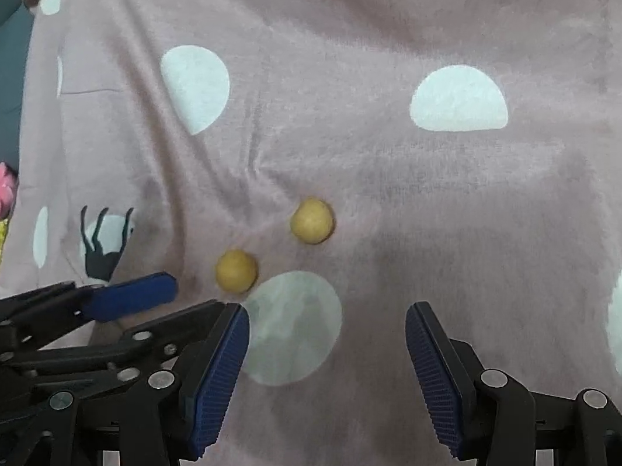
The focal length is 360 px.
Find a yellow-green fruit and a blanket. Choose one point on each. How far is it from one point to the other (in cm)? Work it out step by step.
Yellow-green fruit: at (313, 221), depth ~ 21.5 cm
Blanket: at (518, 44), depth ~ 20.4 cm
Gap across the image ~ 18.6 cm
Depth gap = 21.5 - 20.4 = 1.1 cm
Distance = sqrt(gap across the image**2 + depth gap**2) = sqrt(18.6**2 + 1.1**2) = 18.6 cm
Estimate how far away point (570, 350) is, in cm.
11.5
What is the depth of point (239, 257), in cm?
21.7
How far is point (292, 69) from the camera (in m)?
0.247
